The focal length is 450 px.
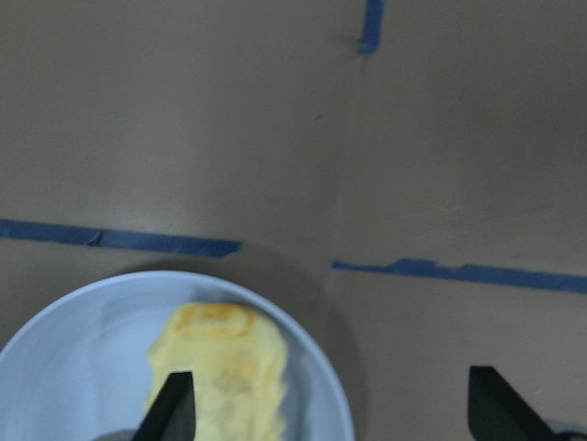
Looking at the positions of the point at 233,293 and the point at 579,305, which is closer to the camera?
the point at 233,293

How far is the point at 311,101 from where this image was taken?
248 mm

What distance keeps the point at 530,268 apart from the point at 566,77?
0.109 meters

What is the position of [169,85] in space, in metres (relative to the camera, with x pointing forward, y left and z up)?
(0.246, 0.068, 0.074)

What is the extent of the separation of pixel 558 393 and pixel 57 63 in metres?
0.340

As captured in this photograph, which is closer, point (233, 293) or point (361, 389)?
point (233, 293)

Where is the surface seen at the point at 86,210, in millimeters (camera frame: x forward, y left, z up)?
(251, 115, 5)

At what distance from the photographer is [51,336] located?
0.241 m

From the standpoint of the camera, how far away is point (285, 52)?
0.246 metres

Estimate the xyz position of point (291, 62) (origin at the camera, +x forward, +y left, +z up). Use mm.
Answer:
(246, 1, 86)

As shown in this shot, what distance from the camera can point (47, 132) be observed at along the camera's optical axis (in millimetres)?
247

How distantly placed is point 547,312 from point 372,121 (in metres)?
0.150

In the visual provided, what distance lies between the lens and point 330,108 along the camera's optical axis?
249 millimetres

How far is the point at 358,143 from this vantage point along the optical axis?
251 millimetres

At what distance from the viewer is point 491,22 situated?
0.247 meters

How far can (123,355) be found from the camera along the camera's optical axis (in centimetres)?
25.5

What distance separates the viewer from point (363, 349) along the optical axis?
260mm

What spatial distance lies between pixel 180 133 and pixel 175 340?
0.109 m

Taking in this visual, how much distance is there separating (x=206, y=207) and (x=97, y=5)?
4.84 inches

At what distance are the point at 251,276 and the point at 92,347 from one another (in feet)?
0.315
